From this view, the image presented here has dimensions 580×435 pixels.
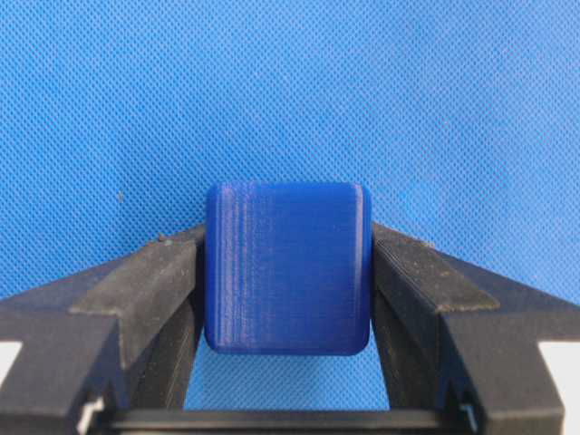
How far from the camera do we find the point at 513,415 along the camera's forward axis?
0.235ft

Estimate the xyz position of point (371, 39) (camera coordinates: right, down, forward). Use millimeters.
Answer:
(27, -51, 168)

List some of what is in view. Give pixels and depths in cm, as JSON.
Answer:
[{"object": "small dark-blue rounded cube", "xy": [287, 267], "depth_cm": 13.0}]

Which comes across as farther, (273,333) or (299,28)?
(299,28)

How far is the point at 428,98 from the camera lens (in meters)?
0.170

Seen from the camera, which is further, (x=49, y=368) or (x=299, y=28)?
(x=299, y=28)

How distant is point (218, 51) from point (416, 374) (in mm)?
104

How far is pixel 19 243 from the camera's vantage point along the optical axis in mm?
170

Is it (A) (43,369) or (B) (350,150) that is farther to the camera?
(B) (350,150)

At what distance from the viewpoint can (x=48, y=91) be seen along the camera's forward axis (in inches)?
6.62

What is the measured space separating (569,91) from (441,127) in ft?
0.127

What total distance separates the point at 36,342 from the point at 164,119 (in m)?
0.094

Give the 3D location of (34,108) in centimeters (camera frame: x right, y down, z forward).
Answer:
(-7.2, -3.1, 16.8)

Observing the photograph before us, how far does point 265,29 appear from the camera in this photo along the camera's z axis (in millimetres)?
166

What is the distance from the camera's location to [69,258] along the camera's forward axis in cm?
17.1

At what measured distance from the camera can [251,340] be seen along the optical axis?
5.11 inches

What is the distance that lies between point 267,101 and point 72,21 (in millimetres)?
61

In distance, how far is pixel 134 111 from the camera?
16.9 centimetres
